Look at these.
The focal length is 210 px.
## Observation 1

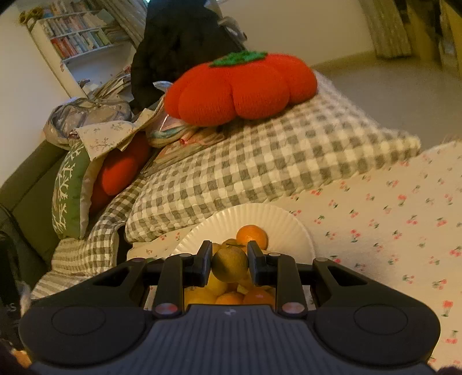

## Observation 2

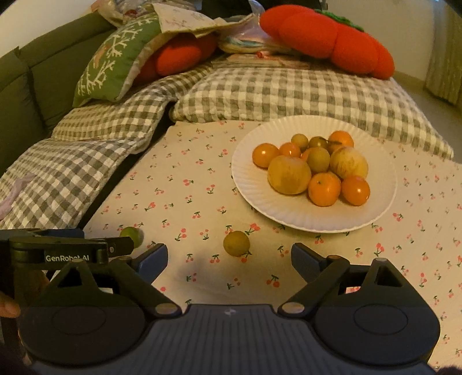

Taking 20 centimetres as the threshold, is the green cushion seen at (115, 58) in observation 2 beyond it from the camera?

Yes.

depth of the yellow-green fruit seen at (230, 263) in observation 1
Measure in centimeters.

12.5

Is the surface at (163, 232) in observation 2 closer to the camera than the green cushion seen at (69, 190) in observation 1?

Yes.

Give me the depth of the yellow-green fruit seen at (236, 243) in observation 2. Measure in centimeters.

21.6

